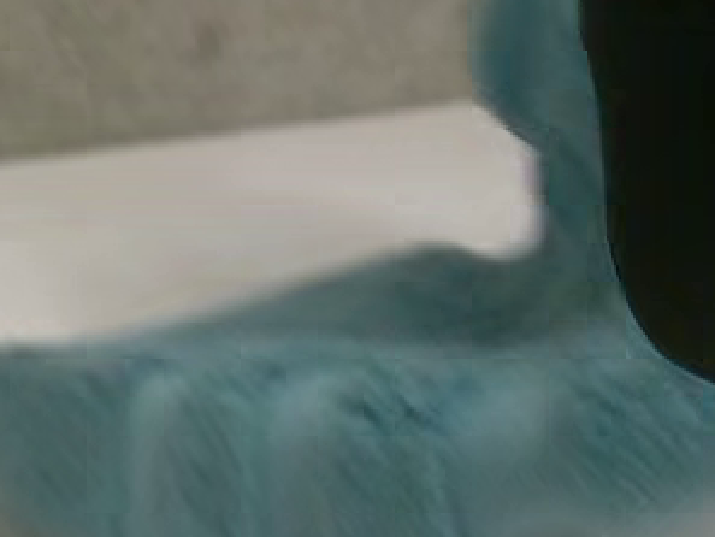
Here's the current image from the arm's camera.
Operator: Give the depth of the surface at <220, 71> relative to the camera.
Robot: roughly 68.2cm
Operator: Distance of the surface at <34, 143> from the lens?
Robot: roughly 61.5cm
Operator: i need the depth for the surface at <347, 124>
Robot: roughly 75.0cm
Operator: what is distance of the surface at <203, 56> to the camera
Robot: roughly 67.0cm
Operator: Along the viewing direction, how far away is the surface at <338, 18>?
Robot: roughly 73.0cm
